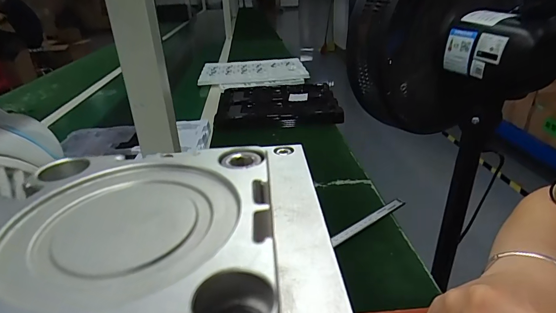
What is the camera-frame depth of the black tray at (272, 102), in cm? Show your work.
Edges: (215, 116), (343, 109)
Actual size across the line of sight ≈ 36.2 cm
Apparent size = √((343 − 215)² + (116 − 109)²) = 128 px
Focal length ≈ 350 px
Depth = focal length × actual size / apparent size = 350 × 36.2 / 128 = 99.0 cm
